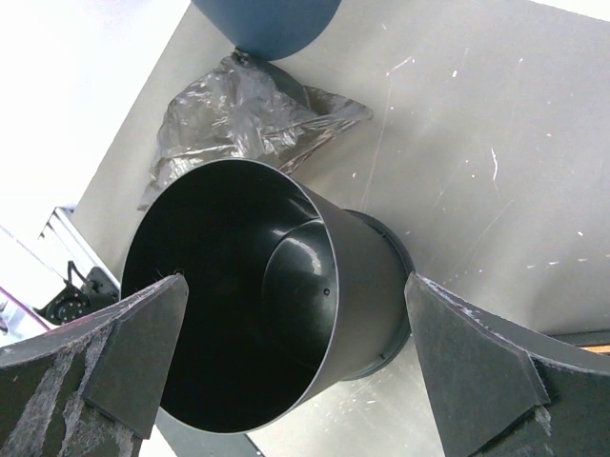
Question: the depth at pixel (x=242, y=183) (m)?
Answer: 0.371 metres

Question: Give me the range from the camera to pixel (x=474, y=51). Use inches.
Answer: 19.1 inches

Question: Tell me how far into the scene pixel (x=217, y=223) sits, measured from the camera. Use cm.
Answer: 41.4 centimetres

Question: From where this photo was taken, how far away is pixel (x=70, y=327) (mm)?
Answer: 92 millimetres

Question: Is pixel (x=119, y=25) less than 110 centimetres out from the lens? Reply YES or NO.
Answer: YES

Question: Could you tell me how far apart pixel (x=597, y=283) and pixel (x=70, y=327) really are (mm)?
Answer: 477 millimetres

